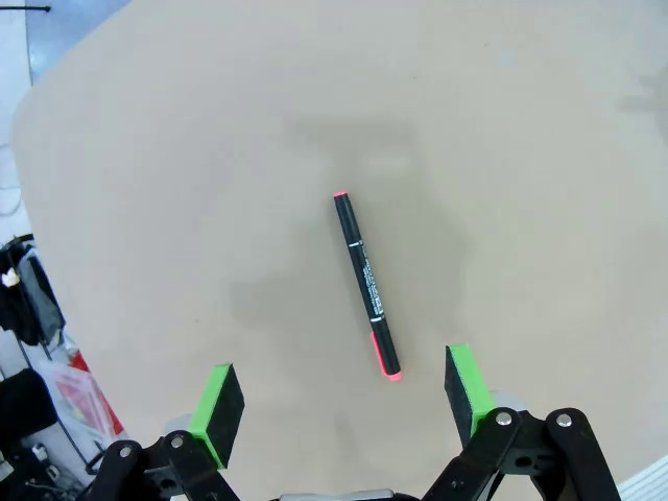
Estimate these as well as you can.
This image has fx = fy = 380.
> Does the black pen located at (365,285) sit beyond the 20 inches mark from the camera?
No
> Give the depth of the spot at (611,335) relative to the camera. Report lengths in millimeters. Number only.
244
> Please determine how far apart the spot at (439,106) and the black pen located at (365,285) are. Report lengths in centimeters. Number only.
12.8
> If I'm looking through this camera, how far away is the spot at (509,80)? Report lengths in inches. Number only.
8.7
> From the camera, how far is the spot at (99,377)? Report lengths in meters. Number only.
0.298
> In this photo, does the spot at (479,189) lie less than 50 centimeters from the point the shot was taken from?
Yes
